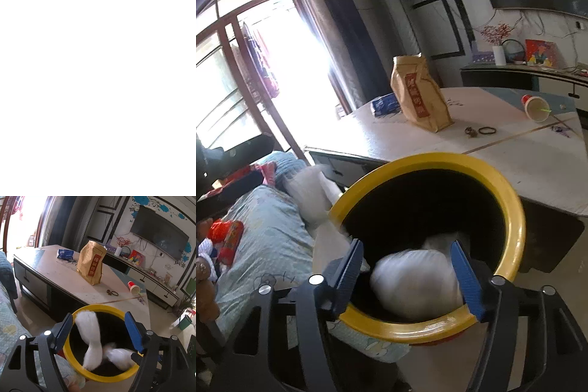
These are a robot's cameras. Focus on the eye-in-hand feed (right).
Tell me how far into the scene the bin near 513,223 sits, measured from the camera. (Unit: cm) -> 15.5 cm
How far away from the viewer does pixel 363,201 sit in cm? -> 31.1 cm
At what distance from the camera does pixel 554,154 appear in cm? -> 28.7 cm
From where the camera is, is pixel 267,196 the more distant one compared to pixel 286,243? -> yes
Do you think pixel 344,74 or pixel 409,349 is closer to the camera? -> pixel 409,349
